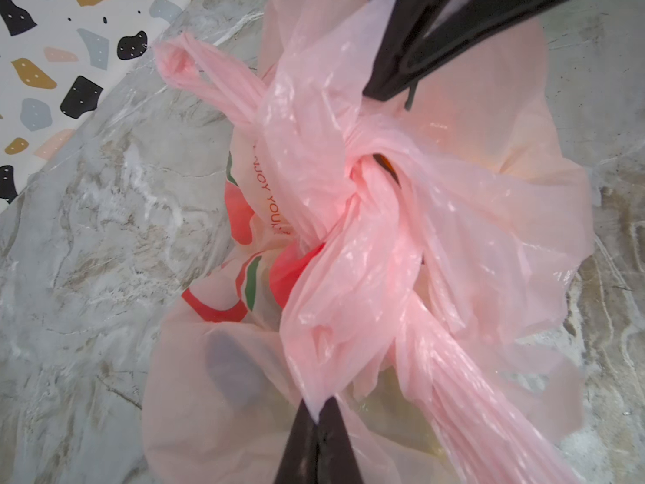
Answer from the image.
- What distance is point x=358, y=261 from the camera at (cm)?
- In this image, the depth of point x=358, y=261 is roughly 8.4 cm.
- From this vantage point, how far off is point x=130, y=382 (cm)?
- The distance between the lens and point x=130, y=382 is 25.4 cm.
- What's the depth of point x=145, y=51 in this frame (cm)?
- The distance between the lens and point x=145, y=51 is 43.8 cm.
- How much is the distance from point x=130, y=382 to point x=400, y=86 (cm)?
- Point x=400, y=86 lies at a distance from point x=130, y=382 of about 29.8 cm.
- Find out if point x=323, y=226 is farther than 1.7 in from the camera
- yep
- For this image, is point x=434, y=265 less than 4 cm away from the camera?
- nope
